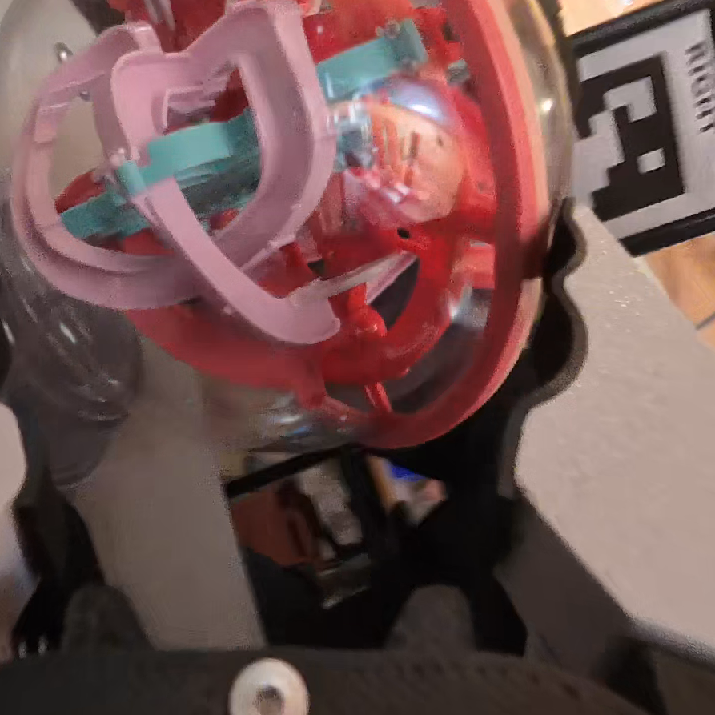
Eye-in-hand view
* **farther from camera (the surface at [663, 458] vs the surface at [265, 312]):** The surface at [265, 312]
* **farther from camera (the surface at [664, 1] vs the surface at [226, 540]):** The surface at [664, 1]
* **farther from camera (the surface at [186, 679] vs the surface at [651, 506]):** The surface at [651, 506]
